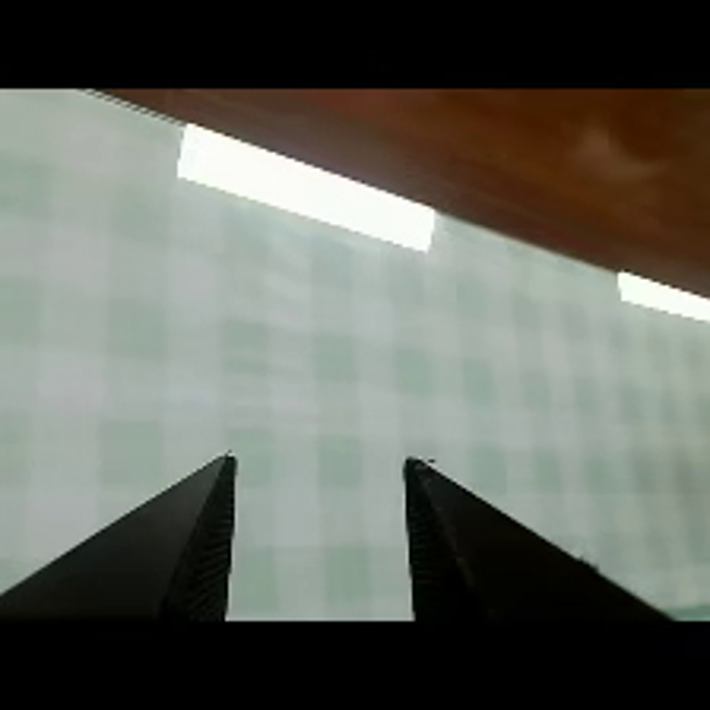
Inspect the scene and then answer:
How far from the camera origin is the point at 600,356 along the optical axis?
766 mm

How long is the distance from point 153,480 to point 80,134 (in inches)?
8.57

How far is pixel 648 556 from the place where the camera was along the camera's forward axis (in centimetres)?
72.4

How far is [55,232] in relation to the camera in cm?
44.2

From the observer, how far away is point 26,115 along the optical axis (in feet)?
1.481

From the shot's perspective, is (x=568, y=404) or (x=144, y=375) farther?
(x=568, y=404)

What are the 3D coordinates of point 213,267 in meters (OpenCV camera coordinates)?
(-0.077, -0.066, 0.506)

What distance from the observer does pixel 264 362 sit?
0.514 metres

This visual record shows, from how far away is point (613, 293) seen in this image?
2.662ft

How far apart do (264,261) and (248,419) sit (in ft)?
0.381

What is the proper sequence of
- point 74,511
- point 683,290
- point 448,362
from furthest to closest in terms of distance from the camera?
point 683,290 → point 448,362 → point 74,511

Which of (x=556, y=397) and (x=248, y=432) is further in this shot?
(x=556, y=397)

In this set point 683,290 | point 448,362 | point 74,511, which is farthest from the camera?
point 683,290

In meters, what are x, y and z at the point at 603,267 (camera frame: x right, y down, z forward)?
(0.292, -0.107, 0.815)

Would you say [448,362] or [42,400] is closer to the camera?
[42,400]

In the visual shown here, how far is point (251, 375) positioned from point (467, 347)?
22.0 centimetres

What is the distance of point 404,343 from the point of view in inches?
23.63

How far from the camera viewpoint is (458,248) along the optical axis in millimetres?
671

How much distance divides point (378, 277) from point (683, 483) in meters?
0.429

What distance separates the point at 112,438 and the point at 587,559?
0.440 metres

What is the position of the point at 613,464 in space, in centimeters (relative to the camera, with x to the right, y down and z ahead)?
(27.1, 9.3, 72.9)

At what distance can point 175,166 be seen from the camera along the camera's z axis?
50.9 centimetres

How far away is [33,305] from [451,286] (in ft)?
1.164
